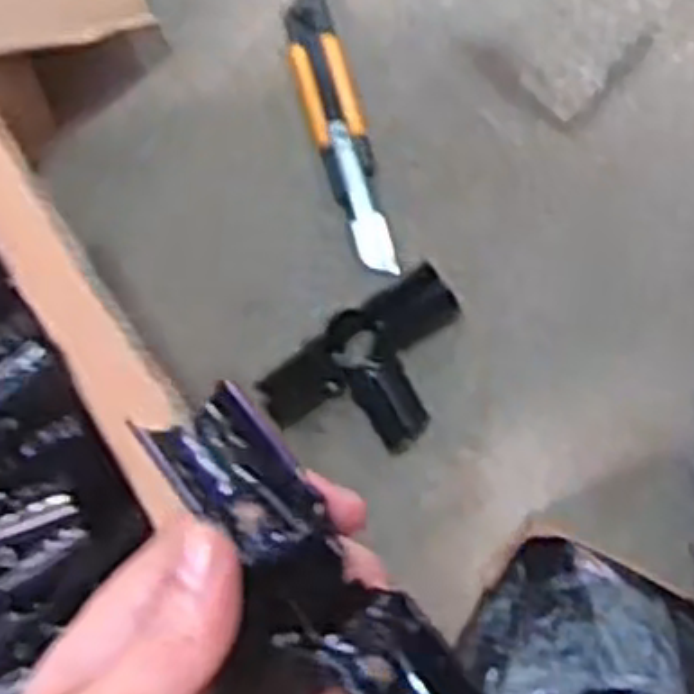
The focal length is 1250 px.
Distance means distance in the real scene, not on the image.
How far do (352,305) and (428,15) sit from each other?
0.635 feet

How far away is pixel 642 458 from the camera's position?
0.751m

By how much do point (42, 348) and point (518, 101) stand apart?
33.0 centimetres

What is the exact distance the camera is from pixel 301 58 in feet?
2.590

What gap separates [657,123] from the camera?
2.481ft

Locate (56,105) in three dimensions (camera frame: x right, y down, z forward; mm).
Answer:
(-187, -157, 811)

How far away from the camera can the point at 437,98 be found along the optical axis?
30.54 inches

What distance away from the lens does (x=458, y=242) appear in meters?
0.767

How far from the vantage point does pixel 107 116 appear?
809 millimetres

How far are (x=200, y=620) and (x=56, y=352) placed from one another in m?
0.328

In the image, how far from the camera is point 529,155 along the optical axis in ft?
2.499

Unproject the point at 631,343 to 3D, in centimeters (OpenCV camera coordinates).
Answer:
(17.4, -0.3, 75.4)

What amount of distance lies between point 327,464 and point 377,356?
0.074 metres

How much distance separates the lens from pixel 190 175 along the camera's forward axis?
2.596 ft

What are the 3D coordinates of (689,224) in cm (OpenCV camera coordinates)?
(20.8, -7.5, 74.3)

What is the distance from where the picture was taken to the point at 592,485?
756 millimetres

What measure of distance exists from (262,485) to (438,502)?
0.426 metres
